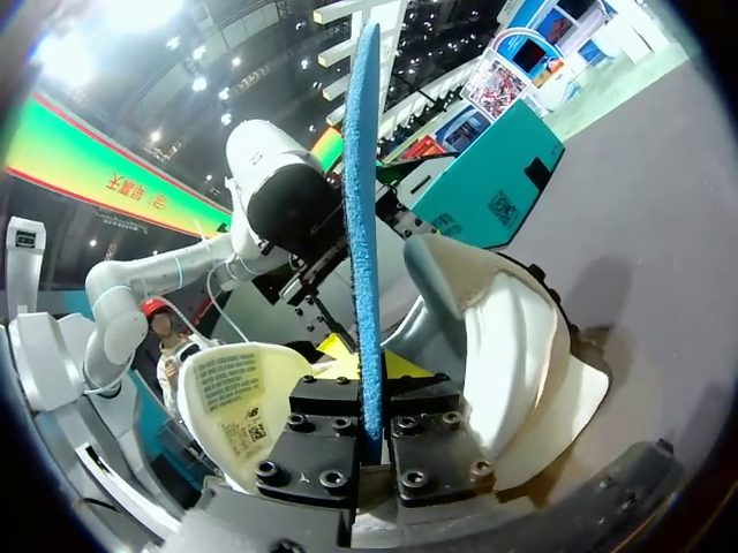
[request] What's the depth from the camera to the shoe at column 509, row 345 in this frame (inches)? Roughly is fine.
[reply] The depth is 3 inches.
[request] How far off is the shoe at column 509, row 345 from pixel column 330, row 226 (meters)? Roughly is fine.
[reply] About 0.17 meters.
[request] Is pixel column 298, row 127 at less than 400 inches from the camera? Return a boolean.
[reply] true
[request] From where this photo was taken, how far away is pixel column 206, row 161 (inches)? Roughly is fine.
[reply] The camera is 183 inches from pixel column 206, row 161.
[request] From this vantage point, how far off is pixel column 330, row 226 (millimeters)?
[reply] Somewhere near 204 millimeters.
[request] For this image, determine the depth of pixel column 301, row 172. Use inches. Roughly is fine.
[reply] Close to 6 inches.
